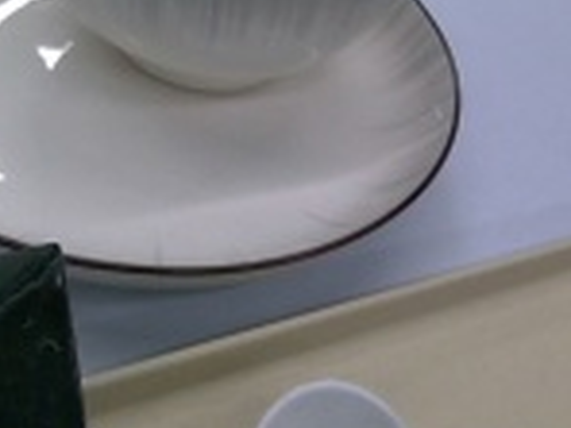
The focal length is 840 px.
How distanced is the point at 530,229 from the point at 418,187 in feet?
0.214

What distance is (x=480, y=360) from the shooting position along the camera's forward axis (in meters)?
0.227

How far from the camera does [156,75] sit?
265 millimetres

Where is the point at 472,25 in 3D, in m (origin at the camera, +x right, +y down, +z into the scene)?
(0.079, -0.079, 0.348)

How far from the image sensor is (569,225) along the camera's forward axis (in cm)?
27.6

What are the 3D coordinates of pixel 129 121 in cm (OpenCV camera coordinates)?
(-4.5, -2.7, 26.2)

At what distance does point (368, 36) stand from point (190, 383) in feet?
0.487

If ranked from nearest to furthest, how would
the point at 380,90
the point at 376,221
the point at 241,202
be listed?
the point at 376,221, the point at 241,202, the point at 380,90

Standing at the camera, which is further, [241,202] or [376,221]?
[241,202]

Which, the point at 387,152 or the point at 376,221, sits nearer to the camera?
the point at 376,221

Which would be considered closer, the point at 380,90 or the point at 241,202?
the point at 241,202

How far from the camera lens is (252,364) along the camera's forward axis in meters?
0.210

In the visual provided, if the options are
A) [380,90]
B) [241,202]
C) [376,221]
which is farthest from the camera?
[380,90]

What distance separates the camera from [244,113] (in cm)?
27.1

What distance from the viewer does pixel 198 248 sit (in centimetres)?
23.1

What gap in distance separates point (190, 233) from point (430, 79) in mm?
94

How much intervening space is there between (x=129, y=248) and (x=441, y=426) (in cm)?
9.4

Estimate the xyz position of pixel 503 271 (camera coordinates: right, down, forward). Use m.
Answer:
(0.064, 0.017, 0.239)

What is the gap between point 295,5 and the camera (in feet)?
0.724

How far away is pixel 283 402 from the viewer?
0.183 metres

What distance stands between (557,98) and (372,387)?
0.166 meters

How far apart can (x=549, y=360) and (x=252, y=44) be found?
121mm

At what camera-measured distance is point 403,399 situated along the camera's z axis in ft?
0.706
